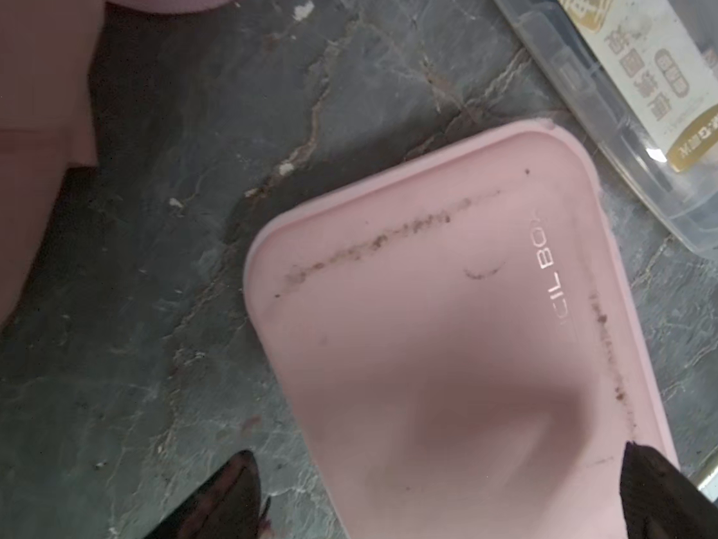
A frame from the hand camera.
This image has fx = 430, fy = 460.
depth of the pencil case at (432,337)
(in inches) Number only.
4.3
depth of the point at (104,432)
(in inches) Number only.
5.9
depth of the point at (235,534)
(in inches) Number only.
3.6
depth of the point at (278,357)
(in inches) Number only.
4.6
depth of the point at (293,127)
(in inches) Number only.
5.0
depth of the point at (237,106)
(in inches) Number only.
5.0
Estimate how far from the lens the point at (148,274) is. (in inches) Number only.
5.4
